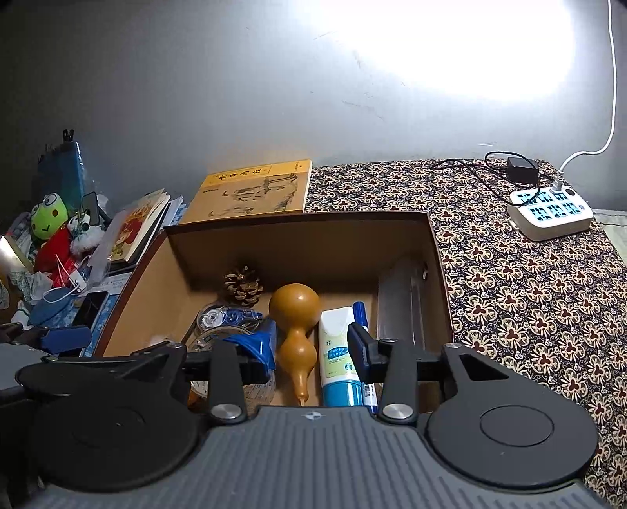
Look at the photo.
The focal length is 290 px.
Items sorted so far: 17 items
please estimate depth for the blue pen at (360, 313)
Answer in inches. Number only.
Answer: 12.6
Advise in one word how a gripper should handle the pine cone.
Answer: Gently
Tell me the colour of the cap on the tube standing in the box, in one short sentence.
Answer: The tube's cap is blue.
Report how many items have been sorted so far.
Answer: 17 items
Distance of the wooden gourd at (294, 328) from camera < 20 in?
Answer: Yes
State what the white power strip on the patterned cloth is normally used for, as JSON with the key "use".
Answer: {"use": "supplying electricity to several plugged-in devices"}
